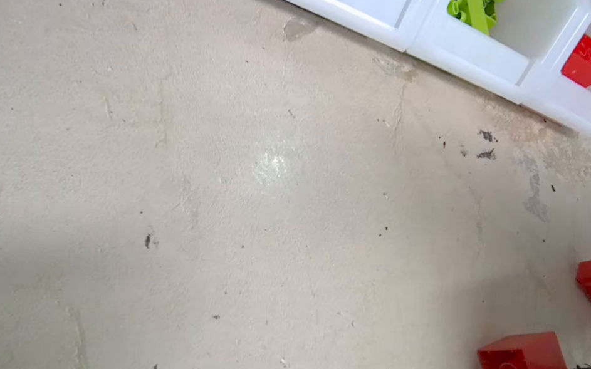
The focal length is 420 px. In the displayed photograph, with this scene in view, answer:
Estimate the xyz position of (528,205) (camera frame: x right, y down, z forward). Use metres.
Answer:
(0.192, 0.019, 0.368)

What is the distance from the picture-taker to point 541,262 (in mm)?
353

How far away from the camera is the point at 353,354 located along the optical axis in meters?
0.233

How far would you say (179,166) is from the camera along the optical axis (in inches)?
8.58

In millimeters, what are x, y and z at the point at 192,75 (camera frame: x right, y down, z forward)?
(-59, -56, 242)

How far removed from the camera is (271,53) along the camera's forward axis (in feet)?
0.911

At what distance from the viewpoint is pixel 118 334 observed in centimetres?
17.4

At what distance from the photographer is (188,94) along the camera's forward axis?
0.236m

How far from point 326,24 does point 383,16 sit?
0.044 metres

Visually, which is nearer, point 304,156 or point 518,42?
point 304,156

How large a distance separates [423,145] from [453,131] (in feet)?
0.130

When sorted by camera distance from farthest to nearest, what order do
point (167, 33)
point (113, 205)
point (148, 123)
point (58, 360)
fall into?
point (167, 33) → point (148, 123) → point (113, 205) → point (58, 360)

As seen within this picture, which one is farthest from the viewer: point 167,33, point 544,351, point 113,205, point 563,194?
point 563,194

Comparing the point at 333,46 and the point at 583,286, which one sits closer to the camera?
the point at 333,46

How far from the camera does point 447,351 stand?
0.884 feet

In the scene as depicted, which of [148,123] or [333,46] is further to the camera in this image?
[333,46]

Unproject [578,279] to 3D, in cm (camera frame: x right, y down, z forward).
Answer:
(23.7, 7.7, 36.8)

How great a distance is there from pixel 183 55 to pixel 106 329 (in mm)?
145

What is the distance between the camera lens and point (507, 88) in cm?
34.5

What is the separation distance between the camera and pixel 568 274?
367 mm

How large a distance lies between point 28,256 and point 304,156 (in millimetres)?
157

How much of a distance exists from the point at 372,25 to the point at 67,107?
188 millimetres

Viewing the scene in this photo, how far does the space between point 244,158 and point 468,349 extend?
7.48 inches
